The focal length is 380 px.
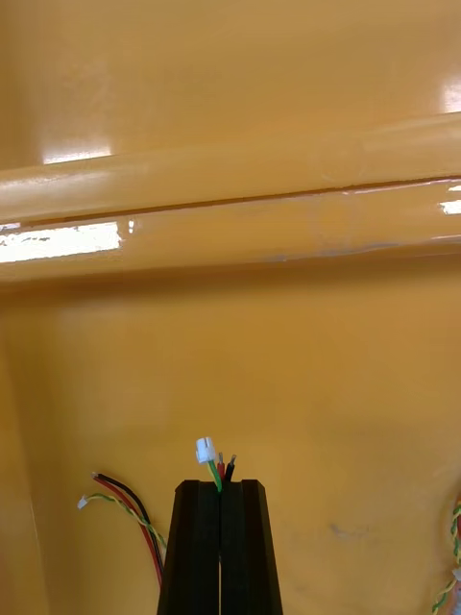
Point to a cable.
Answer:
[213,460]

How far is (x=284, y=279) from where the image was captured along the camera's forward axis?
16.4 centimetres

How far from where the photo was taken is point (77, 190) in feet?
0.347

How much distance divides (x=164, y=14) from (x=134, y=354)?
0.479 ft

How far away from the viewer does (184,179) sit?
0.101m

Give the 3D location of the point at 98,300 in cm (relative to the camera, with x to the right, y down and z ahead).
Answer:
(-5.8, -0.3, 17.6)

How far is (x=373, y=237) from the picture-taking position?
0.097 metres

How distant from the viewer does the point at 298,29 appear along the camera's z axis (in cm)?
15.0

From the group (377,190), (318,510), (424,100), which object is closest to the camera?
(377,190)

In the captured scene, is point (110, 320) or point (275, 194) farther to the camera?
point (110, 320)

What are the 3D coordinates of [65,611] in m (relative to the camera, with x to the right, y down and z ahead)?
(-0.084, 0.164, 0.202)

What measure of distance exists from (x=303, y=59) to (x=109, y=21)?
3.32 inches

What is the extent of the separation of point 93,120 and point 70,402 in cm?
13.1

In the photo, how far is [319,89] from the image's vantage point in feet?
0.500

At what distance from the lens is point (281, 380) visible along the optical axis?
0.170 m

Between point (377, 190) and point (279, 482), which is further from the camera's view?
point (279, 482)

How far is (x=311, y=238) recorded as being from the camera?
99mm

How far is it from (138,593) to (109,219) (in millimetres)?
195
